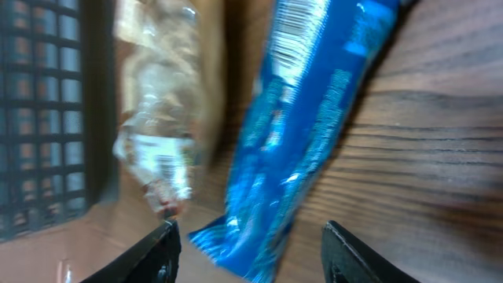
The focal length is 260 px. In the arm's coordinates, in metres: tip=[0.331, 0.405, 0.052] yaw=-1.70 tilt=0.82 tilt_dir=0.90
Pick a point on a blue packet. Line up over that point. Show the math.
Blue packet: pixel (328, 34)
Where the gripper would land: (323, 202)
Offset right in the image ≈ 0.022 m
Offset up in the image ≈ 0.073 m
Image right, in the arm's axes = (cos(yaw), sin(yaw)) = (cos(-1.70), sin(-1.70)) = (-0.129, -0.992)
Image up, in the arm's axes = (-sin(yaw), cos(yaw)) = (0.992, -0.129)
Move = offset right × image right + offset up × image up = 0.022 × (-0.129, -0.992) + 0.073 × (0.992, -0.129) = (0.070, -0.031) m
New position = tip + move = (0.331, 0.405) + (0.070, -0.031) = (0.401, 0.374) m
Distance to move = √(0.070² + (-0.031)²) = 0.077 m
Lined up before the move (within 0.02 m)? 0.077 ≥ 0.02, so no
